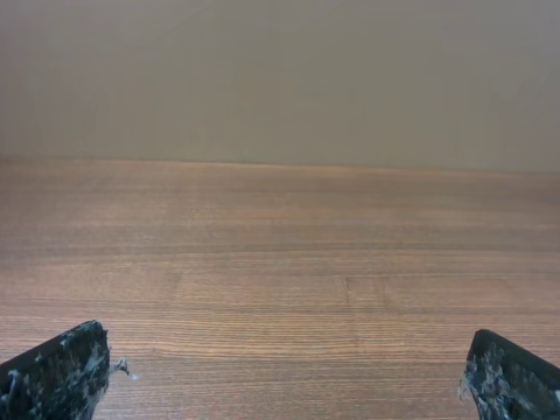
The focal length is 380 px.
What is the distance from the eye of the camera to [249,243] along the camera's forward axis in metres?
0.430

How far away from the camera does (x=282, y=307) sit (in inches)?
13.51

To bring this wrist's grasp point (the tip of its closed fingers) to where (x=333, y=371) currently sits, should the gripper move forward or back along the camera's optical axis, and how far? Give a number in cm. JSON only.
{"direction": "forward", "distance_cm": 19.1}

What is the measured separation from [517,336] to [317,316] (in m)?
0.175

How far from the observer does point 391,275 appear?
0.385 m

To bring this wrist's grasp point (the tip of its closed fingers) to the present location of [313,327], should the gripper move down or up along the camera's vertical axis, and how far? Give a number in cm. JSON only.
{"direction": "down", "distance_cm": 6.7}

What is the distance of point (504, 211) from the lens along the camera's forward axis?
0.512m

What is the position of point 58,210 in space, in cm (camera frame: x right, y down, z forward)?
(-27.7, 0.1, 48.3)

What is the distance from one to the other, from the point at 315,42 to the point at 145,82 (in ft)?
0.850

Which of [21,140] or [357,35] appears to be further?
[21,140]

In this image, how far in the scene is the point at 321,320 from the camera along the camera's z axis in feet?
1.088

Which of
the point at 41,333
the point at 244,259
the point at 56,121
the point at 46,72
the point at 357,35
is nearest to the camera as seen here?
the point at 41,333

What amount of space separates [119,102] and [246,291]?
0.395m

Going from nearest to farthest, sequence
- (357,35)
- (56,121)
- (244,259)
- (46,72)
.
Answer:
(244,259) < (357,35) < (46,72) < (56,121)

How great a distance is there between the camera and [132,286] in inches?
14.31

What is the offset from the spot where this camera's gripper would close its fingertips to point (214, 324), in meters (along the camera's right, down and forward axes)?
(-0.058, 0.064, 0.228)

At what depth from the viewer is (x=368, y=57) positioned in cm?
54.7

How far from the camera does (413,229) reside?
46.5 cm

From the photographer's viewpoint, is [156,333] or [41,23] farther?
[41,23]

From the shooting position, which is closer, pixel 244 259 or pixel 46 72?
pixel 244 259

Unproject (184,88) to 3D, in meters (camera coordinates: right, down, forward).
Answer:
(-0.143, -0.184, 0.575)

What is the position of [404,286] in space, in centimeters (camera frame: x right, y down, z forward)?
(12.4, 7.6, 37.3)

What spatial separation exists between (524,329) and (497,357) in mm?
308

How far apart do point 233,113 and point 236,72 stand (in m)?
0.062

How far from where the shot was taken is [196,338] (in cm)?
31.0

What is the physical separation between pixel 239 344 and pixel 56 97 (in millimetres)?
503

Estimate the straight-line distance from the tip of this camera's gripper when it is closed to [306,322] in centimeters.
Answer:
24.3
